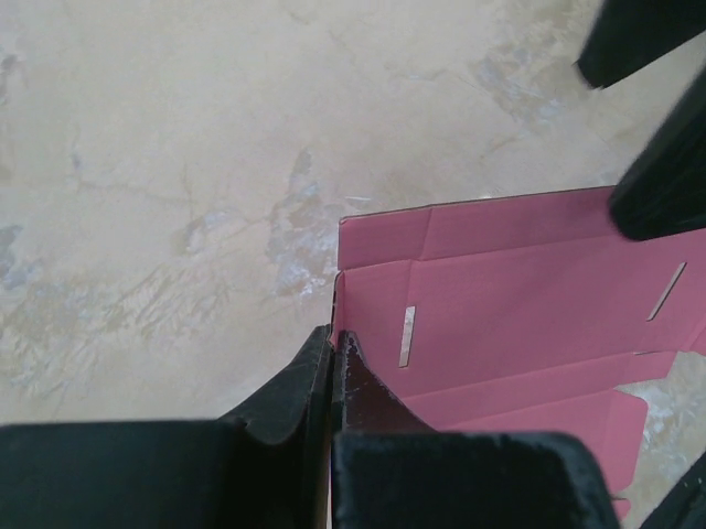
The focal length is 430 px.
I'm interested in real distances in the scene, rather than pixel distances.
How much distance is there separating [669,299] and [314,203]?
22.8 cm

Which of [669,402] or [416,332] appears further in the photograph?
[669,402]

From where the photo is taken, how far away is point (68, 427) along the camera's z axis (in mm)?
34

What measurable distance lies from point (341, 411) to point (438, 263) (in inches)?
2.96

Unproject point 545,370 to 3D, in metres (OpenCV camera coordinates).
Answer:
(0.087, 0.048, 0.201)

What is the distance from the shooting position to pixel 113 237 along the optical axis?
12.99 inches

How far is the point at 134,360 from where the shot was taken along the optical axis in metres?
0.305

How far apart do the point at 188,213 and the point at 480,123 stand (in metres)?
0.237

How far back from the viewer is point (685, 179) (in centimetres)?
8.4

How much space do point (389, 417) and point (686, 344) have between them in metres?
0.210

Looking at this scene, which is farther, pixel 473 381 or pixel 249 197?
pixel 249 197

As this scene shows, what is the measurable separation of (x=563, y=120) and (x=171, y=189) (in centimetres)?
30.9

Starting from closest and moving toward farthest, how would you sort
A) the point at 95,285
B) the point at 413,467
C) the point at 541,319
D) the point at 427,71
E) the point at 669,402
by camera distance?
the point at 413,467 → the point at 541,319 → the point at 669,402 → the point at 95,285 → the point at 427,71

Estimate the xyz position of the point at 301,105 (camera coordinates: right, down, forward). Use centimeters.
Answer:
(-4.7, -13.2, 34.8)

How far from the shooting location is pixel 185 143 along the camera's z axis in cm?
34.6

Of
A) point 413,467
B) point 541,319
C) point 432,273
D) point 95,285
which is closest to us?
point 413,467

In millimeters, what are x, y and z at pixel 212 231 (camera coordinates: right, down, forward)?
(-112, -27, 325)

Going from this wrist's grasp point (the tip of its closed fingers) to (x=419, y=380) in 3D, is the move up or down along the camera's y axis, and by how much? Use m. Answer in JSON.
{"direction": "down", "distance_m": 0.023}

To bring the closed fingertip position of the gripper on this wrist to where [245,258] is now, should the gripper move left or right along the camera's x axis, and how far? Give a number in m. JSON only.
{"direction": "left", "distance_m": 0.077}

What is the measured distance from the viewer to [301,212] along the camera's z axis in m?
0.324

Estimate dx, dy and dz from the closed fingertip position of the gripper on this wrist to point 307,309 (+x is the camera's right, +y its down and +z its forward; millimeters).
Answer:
(-29, 5, 158)

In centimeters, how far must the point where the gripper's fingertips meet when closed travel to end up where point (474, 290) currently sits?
5.3

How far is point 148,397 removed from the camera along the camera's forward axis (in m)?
0.298

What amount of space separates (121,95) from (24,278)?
16.8cm

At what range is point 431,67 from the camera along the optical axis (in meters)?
0.348

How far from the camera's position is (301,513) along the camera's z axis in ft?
0.202

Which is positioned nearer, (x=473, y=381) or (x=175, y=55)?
(x=473, y=381)
